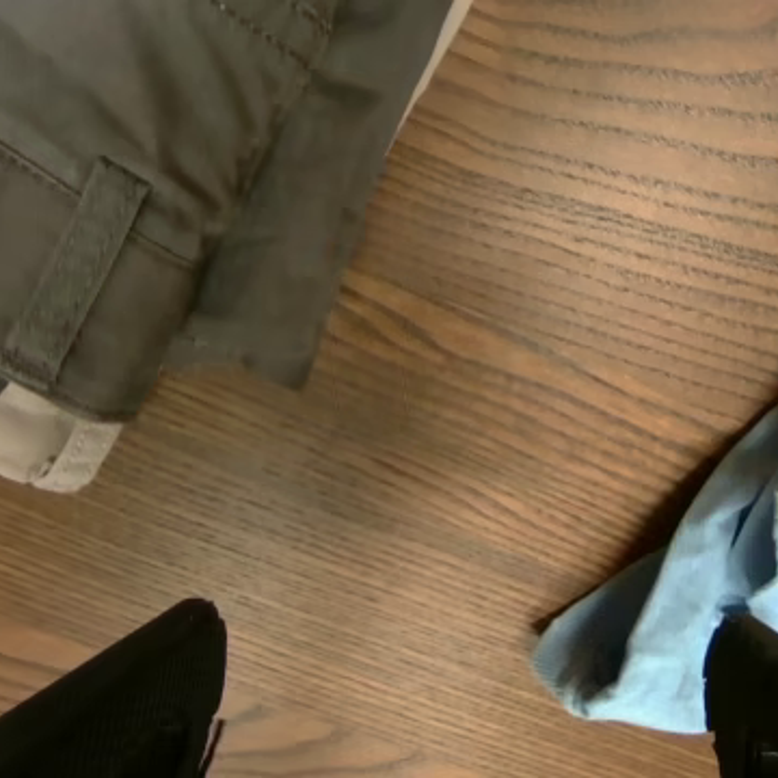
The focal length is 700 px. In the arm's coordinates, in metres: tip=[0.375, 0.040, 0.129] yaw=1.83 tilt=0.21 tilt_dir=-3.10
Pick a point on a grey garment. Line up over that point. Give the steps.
Grey garment: pixel (72, 169)
Where the gripper would land: (451, 389)
Gap right in the image ~ -0.073 m
Gap up in the image ~ 0.064 m
Image right, in the arm's axes = (cos(yaw), sin(yaw)) = (cos(1.83), sin(1.83)) = (-0.256, 0.967)
Image up, in the arm's axes = (-sin(yaw), cos(yaw)) = (-0.967, -0.256)
Move = gap right * image right + gap up * image up = -0.073 * (-0.256, 0.967) + 0.064 * (-0.967, -0.256) = (-0.043, -0.087) m
Goal = tip + move = (0.375, 0.040) + (-0.043, -0.087) = (0.332, -0.047) m
Distance to move = sqrt((-0.043)**2 + (-0.087)**2) = 0.097 m
Lined up before moving (within 0.02 m)? 0.097 >= 0.02, so no
